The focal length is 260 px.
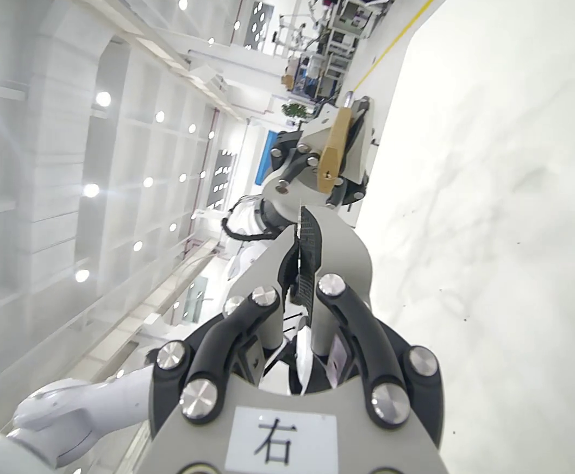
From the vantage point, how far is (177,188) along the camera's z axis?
565.1cm

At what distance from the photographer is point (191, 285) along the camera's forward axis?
19.449 feet

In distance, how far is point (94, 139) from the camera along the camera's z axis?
342.6 cm

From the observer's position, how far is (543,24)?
0.593 feet

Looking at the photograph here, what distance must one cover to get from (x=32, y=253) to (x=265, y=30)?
584.1cm

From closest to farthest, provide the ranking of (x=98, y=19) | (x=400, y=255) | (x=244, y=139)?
1. (x=400, y=255)
2. (x=98, y=19)
3. (x=244, y=139)

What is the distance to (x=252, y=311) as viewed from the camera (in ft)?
0.267

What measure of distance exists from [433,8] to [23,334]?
5778 mm

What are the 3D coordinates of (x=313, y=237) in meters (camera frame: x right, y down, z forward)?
(0.013, -0.001, 0.112)

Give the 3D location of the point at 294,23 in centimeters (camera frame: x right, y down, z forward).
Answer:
(17.4, -441.0, 494.9)

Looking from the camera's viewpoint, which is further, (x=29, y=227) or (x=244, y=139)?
(x=244, y=139)

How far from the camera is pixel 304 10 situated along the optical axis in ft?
15.873

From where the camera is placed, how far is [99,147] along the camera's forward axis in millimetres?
3528

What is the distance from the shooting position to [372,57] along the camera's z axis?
3.575 metres

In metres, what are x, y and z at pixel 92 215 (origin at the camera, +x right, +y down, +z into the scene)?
(-2.917, -0.322, 3.764)

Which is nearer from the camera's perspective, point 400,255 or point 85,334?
point 400,255

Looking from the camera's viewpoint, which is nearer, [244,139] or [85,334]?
[85,334]

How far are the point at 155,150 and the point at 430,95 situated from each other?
17.091 feet

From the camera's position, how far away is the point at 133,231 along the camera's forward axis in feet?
15.362

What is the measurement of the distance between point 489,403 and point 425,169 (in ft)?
0.862

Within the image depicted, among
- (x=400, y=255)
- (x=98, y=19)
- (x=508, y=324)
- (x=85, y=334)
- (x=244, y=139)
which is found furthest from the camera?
(x=244, y=139)

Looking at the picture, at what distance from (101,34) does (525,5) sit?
4527mm

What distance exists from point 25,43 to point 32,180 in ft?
4.854
